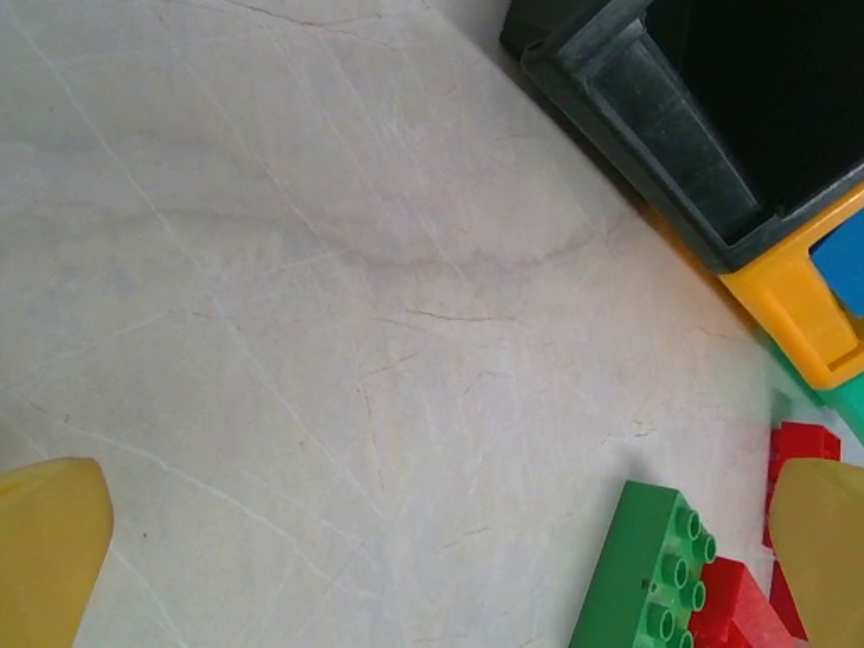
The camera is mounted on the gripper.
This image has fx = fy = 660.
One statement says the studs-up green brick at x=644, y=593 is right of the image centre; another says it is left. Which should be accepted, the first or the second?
the first

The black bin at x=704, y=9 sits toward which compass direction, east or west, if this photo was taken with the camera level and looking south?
west

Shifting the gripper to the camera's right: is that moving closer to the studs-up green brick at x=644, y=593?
yes

